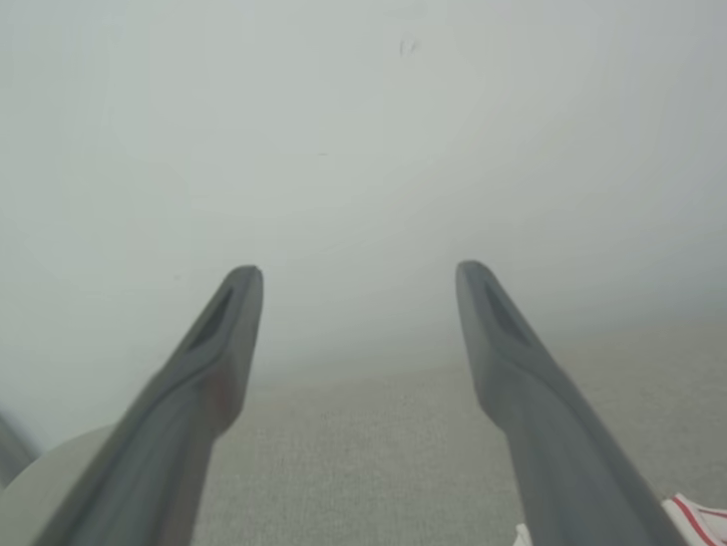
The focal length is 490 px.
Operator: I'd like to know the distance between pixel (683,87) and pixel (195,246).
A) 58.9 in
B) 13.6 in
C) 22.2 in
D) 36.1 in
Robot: C) 22.2 in
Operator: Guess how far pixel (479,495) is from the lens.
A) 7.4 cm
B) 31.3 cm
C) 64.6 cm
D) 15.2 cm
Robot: B) 31.3 cm
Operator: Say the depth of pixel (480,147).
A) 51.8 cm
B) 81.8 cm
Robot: A) 51.8 cm
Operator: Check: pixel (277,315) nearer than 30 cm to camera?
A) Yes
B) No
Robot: B) No
